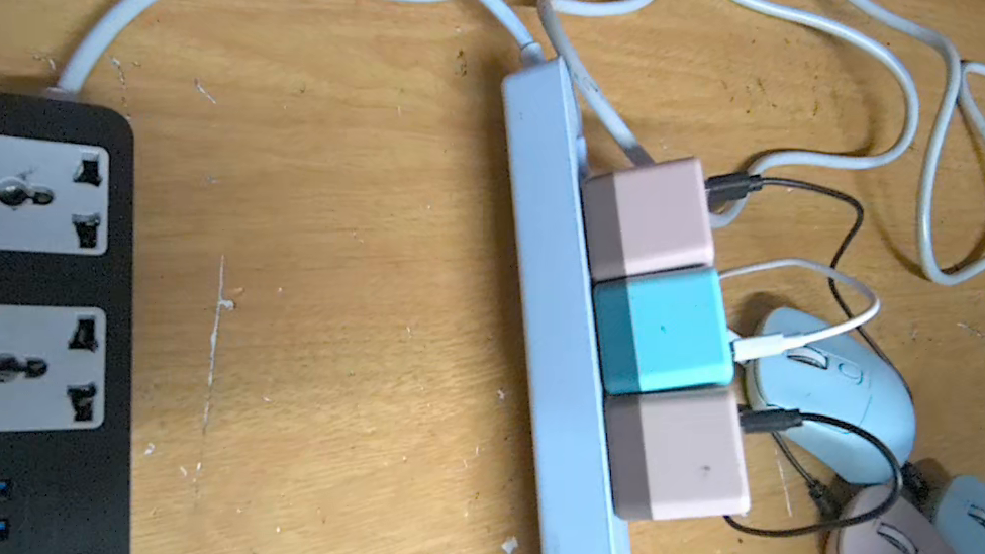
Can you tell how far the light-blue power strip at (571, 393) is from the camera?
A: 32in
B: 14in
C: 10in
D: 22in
C
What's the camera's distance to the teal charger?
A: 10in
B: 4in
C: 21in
A
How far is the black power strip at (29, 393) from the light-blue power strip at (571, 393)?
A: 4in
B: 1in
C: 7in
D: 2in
C
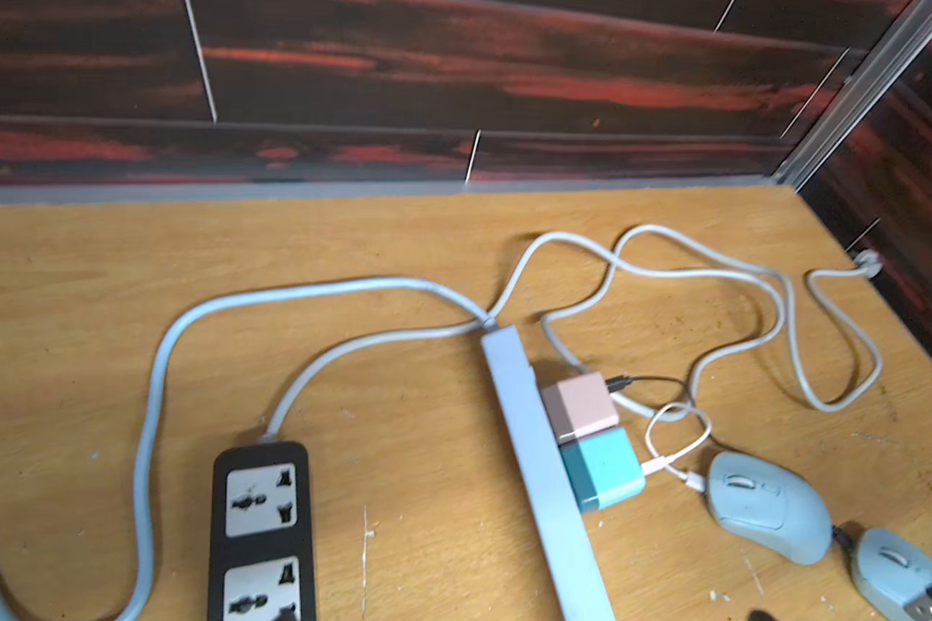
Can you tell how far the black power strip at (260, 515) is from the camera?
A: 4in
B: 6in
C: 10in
C
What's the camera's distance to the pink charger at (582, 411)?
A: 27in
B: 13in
B
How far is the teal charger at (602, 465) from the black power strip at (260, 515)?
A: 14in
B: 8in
B
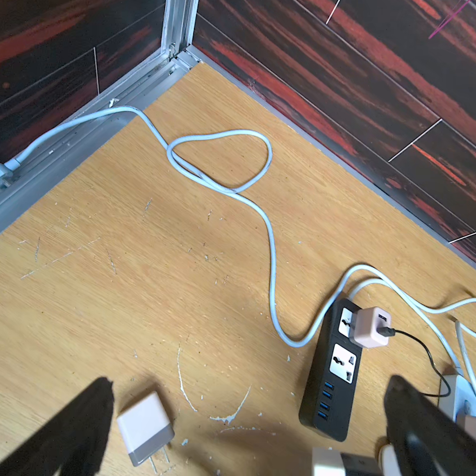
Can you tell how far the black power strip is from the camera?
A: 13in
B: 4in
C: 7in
A
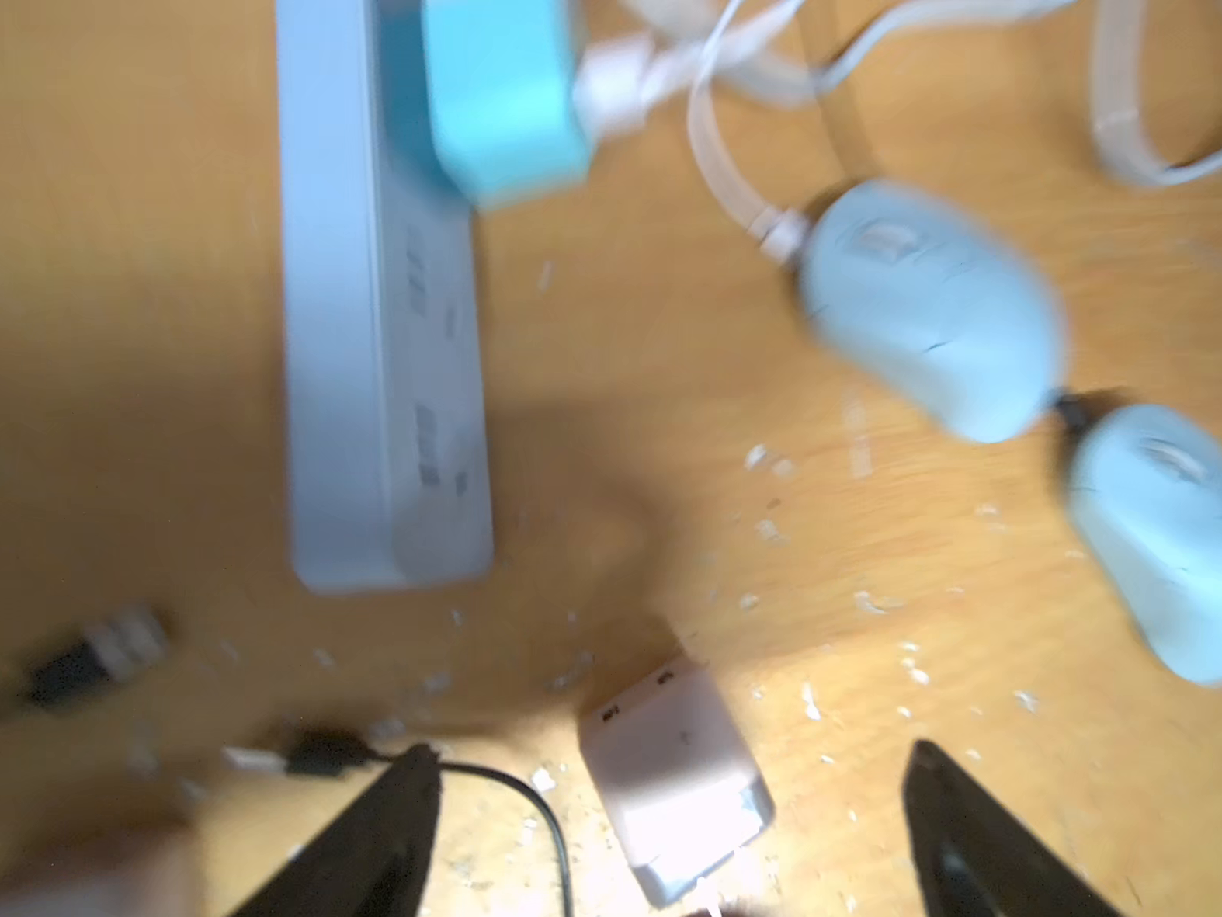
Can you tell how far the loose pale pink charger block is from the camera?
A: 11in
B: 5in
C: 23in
B
